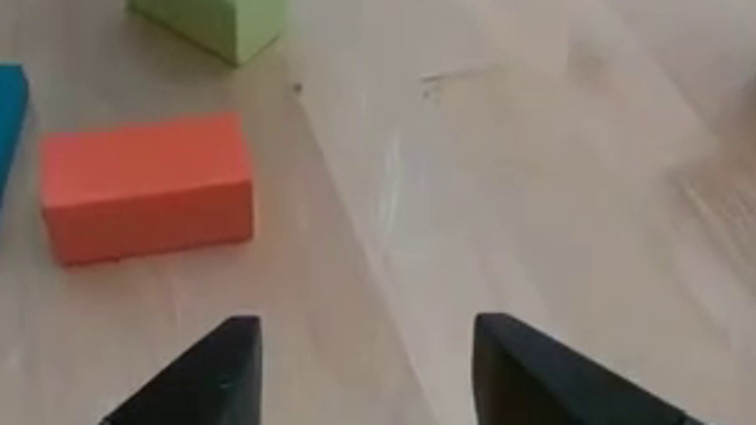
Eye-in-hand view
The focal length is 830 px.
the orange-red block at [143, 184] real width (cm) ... 3.9
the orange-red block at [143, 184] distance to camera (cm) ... 23.7
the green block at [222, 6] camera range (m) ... 0.295
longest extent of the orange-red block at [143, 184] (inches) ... 2.4
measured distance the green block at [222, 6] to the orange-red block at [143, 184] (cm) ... 8.9
